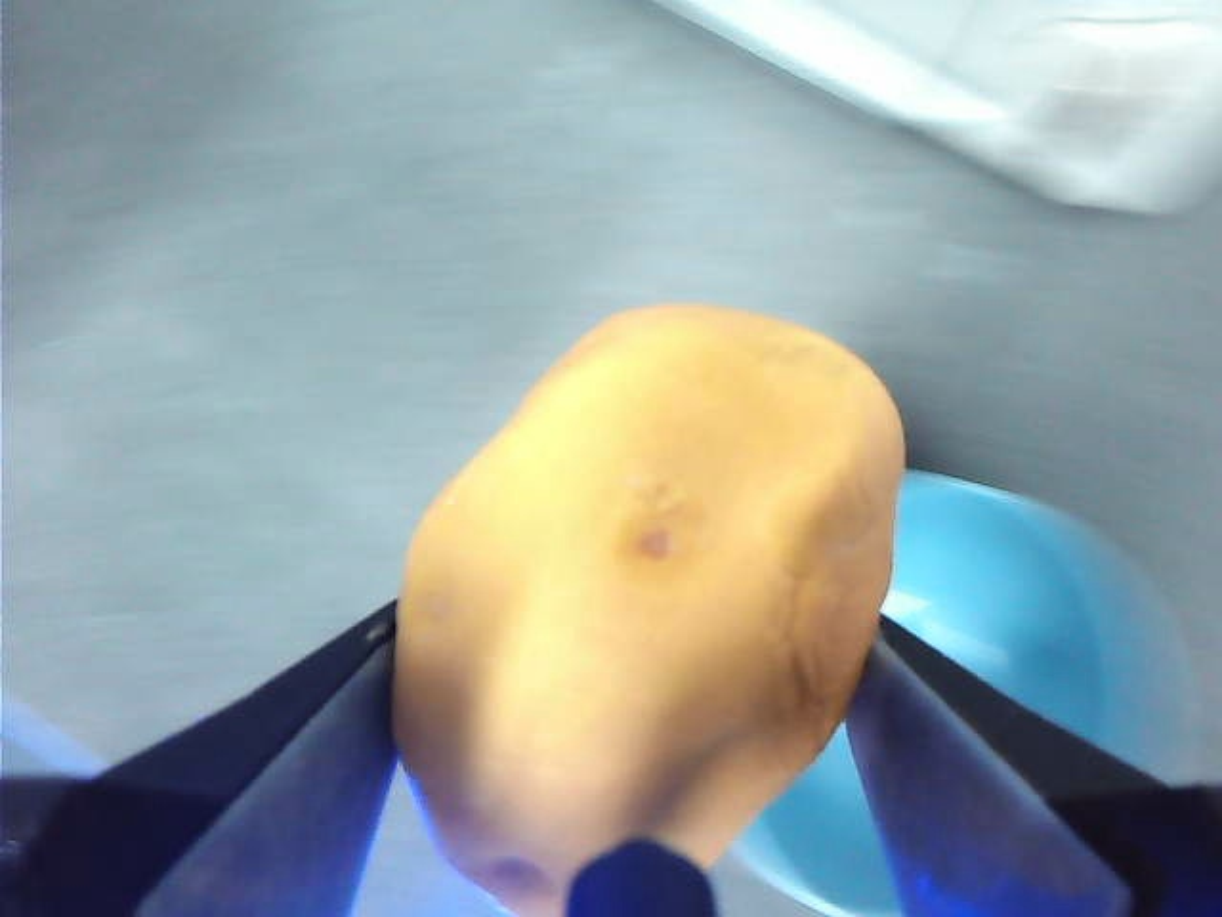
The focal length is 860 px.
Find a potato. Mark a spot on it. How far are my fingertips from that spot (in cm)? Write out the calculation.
Where the fingertips would meet: at (625, 621), depth ≈ 13.4 cm
Potato: at (642, 593), depth ≈ 8.9 cm
Ahead = object depth - fingertip depth = 8.9 - 13.4 = -4.5 cm
Right of the fingertips ≈ 0.2 cm
Down from the fingertips ≈ -1.2 cm
Straight-line distance = sqrt(ahead^2 + right^2 + down^2) = sqrt((-4.5)^2 + 0.2^2 + (-1.2)^2) = 4.7 cm
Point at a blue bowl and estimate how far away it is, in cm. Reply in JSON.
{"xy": [1003, 583], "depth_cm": 26.4}
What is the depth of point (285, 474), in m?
0.29
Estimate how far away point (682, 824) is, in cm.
9.0
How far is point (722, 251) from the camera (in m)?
0.31
